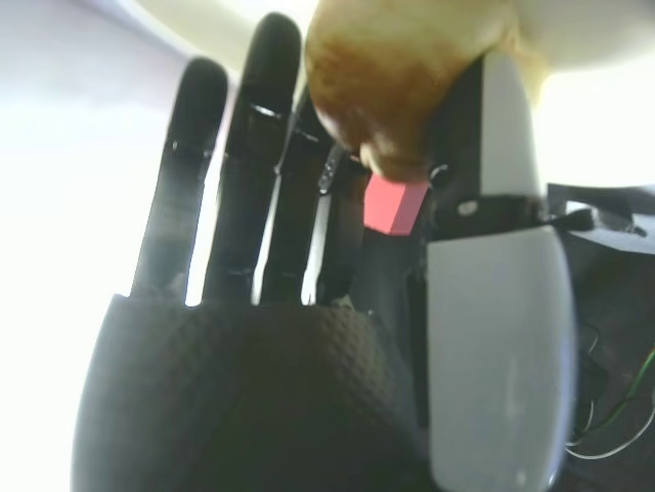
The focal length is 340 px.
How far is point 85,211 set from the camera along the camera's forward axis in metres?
0.44

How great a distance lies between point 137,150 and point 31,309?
0.25 meters

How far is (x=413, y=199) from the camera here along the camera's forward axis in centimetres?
45.9

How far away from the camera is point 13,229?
1.287 feet

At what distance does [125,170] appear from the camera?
1.528 feet

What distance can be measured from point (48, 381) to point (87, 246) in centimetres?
17.9

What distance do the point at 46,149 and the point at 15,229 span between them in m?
0.10

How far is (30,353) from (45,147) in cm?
25.4

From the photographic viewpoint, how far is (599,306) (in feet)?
3.13

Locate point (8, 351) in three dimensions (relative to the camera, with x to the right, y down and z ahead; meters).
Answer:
(-0.397, 0.097, 0.395)

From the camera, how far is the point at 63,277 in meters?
0.43

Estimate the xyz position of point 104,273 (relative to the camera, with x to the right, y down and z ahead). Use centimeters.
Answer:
(-31.8, 0.4, 45.8)

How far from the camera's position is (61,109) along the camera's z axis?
1.335ft

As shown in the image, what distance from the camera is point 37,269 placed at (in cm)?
40.9

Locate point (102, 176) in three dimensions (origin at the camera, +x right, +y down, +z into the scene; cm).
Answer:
(-31.5, -12.5, 44.9)

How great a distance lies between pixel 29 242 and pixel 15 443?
0.813ft

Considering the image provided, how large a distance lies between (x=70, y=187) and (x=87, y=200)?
24 mm

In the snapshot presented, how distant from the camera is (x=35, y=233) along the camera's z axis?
406 mm
